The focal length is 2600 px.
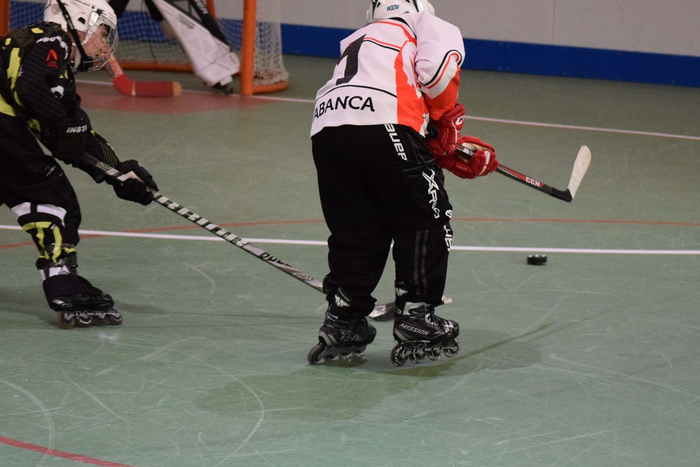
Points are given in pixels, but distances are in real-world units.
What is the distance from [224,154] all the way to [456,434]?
906 centimetres

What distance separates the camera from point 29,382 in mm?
7972

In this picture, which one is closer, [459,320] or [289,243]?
[459,320]

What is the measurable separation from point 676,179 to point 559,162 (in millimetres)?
1176

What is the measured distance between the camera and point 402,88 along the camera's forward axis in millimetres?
8400

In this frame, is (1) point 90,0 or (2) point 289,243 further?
(2) point 289,243

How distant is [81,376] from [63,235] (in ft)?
4.34

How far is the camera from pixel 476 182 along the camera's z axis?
15.1m

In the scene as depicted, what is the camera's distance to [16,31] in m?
9.43

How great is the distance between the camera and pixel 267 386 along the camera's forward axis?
26.5 feet

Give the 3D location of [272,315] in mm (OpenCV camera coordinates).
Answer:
(-286, 304, 9670)

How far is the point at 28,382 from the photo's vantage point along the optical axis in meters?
7.97

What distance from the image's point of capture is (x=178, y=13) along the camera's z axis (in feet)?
71.1

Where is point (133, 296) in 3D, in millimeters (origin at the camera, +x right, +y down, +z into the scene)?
(-836, 242, 10066)

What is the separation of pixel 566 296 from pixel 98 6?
2.23m

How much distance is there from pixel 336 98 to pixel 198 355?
0.97 m

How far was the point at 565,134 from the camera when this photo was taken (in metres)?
18.9

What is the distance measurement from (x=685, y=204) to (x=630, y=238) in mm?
1755

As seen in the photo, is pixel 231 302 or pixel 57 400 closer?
pixel 57 400

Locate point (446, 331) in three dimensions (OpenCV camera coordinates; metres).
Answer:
(0.32, 0.32, 8.55)

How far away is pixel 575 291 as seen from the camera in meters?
10.5

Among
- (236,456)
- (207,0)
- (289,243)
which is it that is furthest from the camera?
(207,0)

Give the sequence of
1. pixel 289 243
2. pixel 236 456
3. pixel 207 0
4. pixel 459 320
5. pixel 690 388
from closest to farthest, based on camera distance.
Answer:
pixel 236 456 < pixel 690 388 < pixel 459 320 < pixel 289 243 < pixel 207 0
